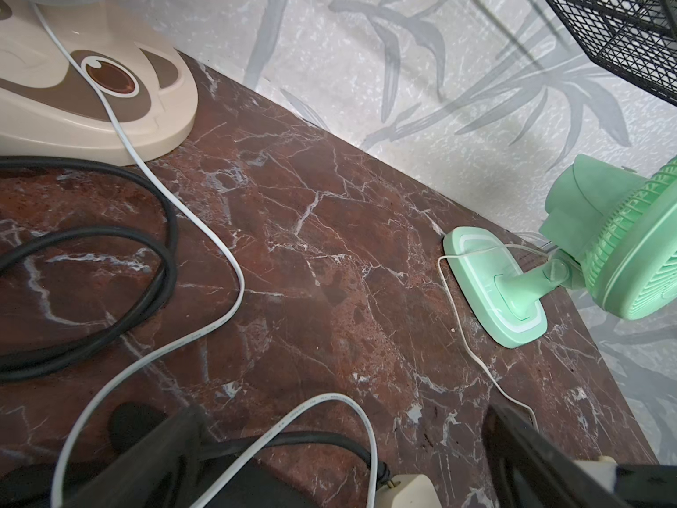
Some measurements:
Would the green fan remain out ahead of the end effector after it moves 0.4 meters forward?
No

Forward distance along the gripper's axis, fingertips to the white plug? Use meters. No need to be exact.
Still 0.05 meters.

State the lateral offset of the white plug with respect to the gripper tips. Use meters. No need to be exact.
Looks like 0.04 meters right.

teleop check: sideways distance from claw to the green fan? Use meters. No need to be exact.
Roughly 0.28 meters right.

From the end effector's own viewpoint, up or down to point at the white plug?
Go down to aim at the white plug.

